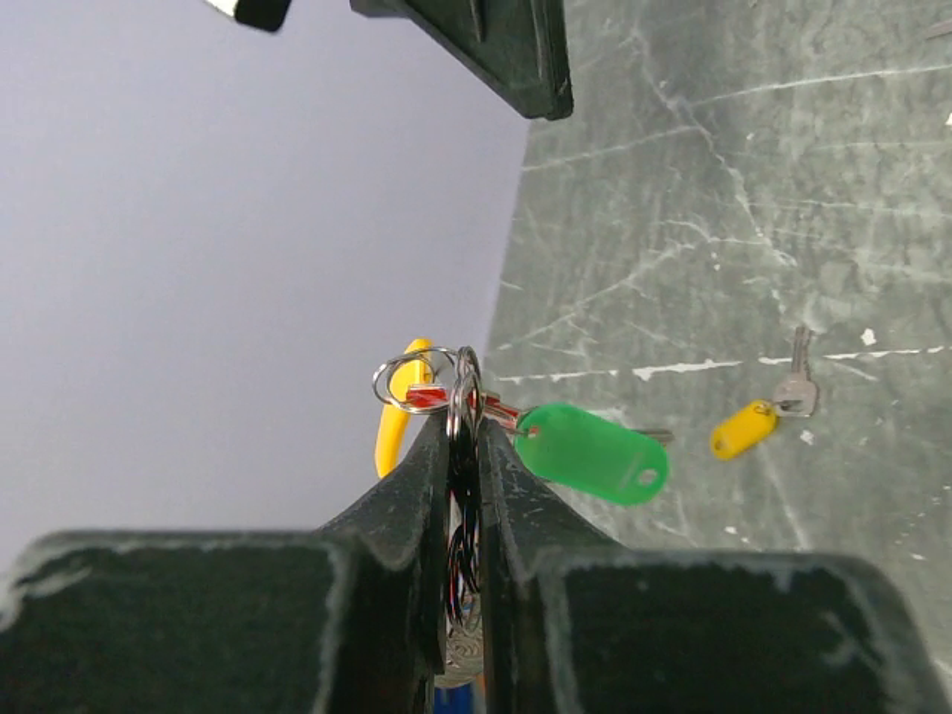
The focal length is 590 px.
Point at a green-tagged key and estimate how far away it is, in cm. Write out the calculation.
Position in the image: (567, 445)
Endpoints: (578, 490), (602, 420)
Apparent span = √((602 - 578)² + (490 - 420)²) = 74 px
Real span ≈ 2.1 cm
Depth = focal length × real span / apparent span = 590 × 2.1 / 74 = 16.7 cm
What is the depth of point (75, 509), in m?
0.533
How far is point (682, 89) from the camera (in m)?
0.480
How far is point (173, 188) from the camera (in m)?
0.579
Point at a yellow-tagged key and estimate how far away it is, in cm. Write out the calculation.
Position in the image: (751, 424)
Endpoints: (712, 451), (774, 409)
Apparent span = √((774 - 712)² + (451 - 409)²) = 75 px
Real span ≈ 4.6 cm
Depth = focal length × real span / apparent span = 590 × 4.6 / 75 = 36.2 cm
